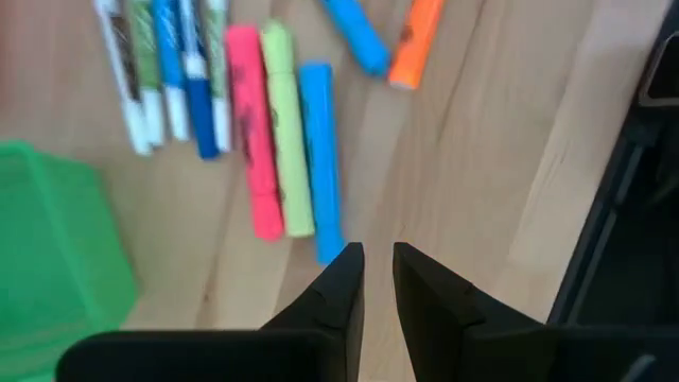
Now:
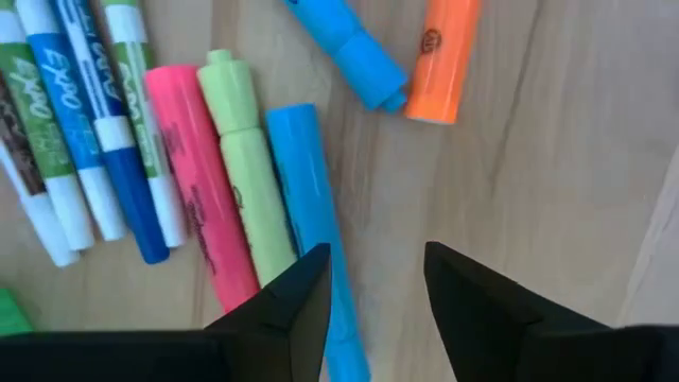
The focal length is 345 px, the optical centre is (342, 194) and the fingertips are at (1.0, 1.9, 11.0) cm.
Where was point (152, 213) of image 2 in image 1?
[210, 125]
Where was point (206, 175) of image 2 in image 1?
[255, 101]
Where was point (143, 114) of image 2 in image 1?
[219, 56]
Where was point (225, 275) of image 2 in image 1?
[257, 170]
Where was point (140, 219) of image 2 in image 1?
[202, 129]
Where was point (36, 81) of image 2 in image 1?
[150, 25]
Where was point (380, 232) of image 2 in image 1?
[363, 163]
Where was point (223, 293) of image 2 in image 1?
[253, 183]
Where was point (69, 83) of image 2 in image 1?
[173, 30]
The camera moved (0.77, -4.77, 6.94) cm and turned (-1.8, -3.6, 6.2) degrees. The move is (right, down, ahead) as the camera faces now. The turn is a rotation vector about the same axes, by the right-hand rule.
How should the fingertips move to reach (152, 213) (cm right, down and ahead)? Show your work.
Match in image 1: (210, 125)
Lens distortion: small
Without the rotation = (210, 125) rotated by (1.8, 3.6, -6.2) degrees = (226, 129)
Parallax in y = 129 − 213 = -84 px
Pixels from centre = 129 − 194 = -65 px
Depth = (focal length × move down − pixels from centre × move ahead) / parallax = (345 × (-4.77) − (-65) × 6.94) / (-84) = (-1645.65 − (-451.1)) / (-84) = -1194.55 / (-84) = 14.2 cm
Right of the camera = (x − centre x) × depth / focal length = (152 − 342) × 14.2 / 345 = -7.8 cm
Down from the camera = (y − centre y) × depth / focal length = (213 − 194) × 14.2 / 345 = 0.8 cm
From the fingertips = (right, down, depth) − fingertips = (-7.8, 0.8, 14.2) − (1.0, 1.9, 11.0) = (-8.8, -1.1, 3.2) cm
Between the fingers? no
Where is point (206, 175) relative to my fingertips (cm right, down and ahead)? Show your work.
Match in image 1: (255, 101)
Lens distortion: small
Without the rotation = (255, 101) rotated by (1.8, 3.6, -6.2) degrees = (267, 100)
Parallax in y = 100 − 175 = -75 px
Pixels from centre = 100 − 194 = -94 px
Depth = (focal length × move down − pixels from centre × move ahead) / parallax = (345 × (-4.77) − (-94) × 6.94) / (-75) = (-1645.65 − (-652.36)) / (-75) = -993.29 / (-75) = 13.2 cm
Right of the camera = (x − centre x) × depth / focal length = (206 − 342) × 13.2 / 345 = -5.2 cm
Down from the camera = (y − centre y) × depth / focal length = (175 − 194) × 13.2 / 345 = -0.7 cm
From the fingertips = (right, down, depth) − fingertips = (-5.2, -0.7, 13.2) − (1.0, 1.9, 11.0) = (-6.2, -2.6, 2.2) cm
Between the fingers? no
